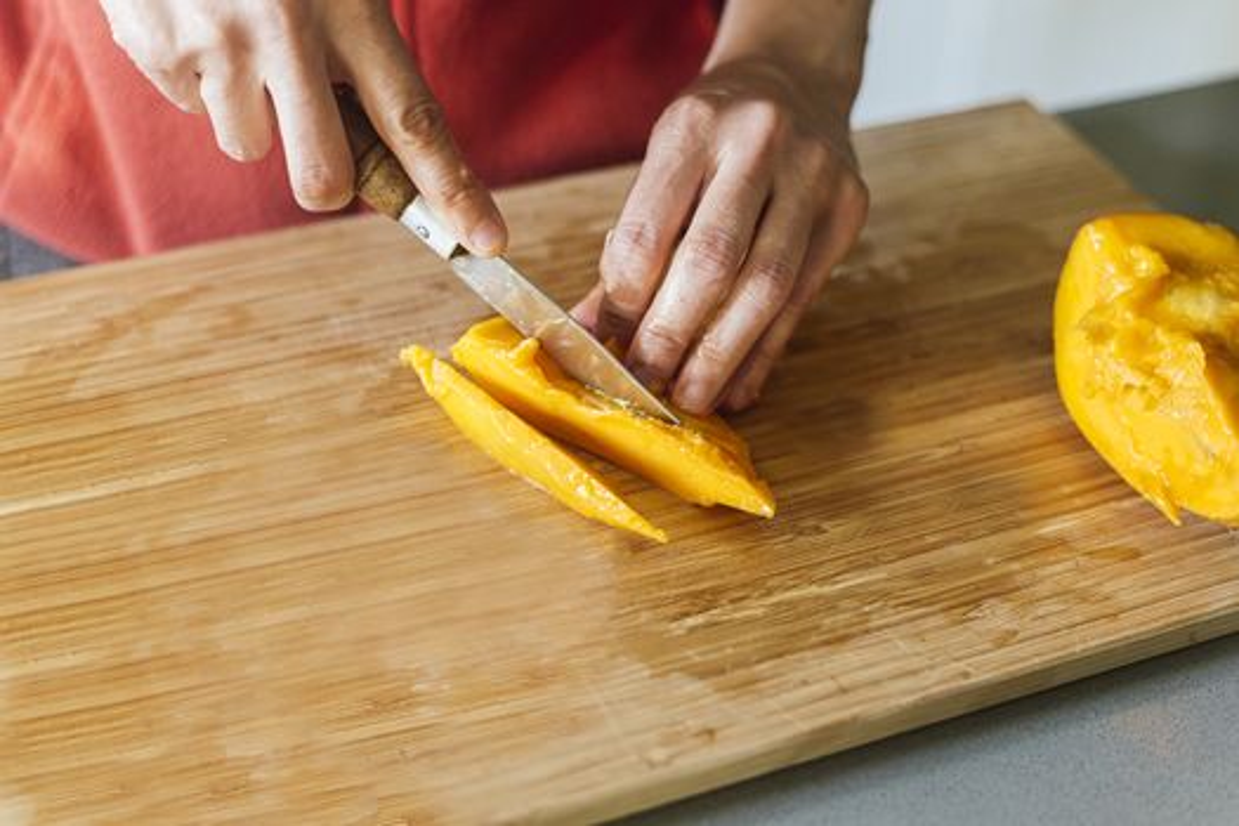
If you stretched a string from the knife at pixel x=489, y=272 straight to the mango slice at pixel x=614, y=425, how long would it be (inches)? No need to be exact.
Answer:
3
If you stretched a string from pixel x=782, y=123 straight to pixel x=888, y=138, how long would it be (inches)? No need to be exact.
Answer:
7
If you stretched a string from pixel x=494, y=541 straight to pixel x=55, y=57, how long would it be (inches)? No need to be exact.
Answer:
11
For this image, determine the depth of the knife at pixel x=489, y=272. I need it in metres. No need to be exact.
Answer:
0.82
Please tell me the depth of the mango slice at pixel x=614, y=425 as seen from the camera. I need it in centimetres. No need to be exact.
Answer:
82
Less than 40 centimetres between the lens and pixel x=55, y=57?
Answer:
no
